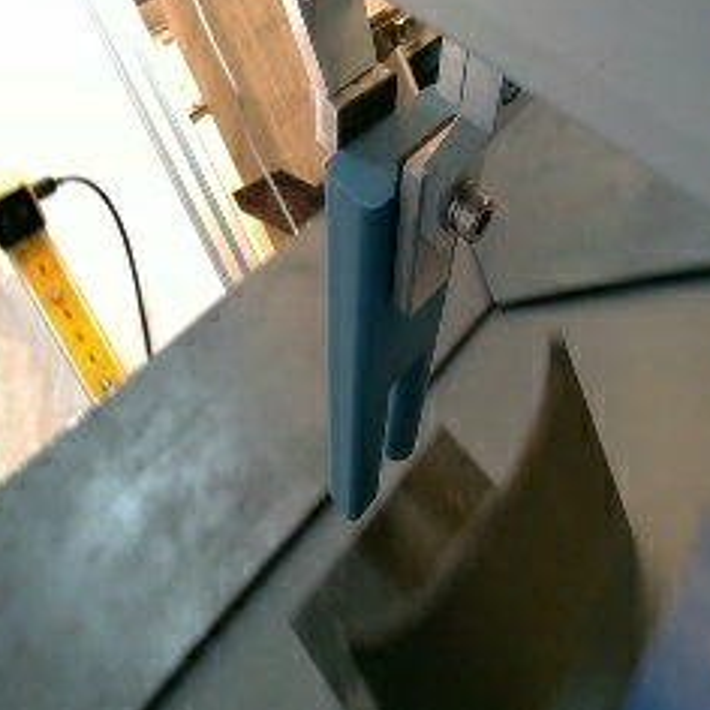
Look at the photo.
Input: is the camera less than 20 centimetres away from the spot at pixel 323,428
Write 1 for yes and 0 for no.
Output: 0
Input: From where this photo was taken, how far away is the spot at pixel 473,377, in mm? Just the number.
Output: 395
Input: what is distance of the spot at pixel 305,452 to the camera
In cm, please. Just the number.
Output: 39.7
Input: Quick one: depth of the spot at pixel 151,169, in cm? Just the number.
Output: 53.8
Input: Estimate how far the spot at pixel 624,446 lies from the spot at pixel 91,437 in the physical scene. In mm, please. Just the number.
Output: 404
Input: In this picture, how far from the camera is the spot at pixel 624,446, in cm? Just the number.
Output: 24.0
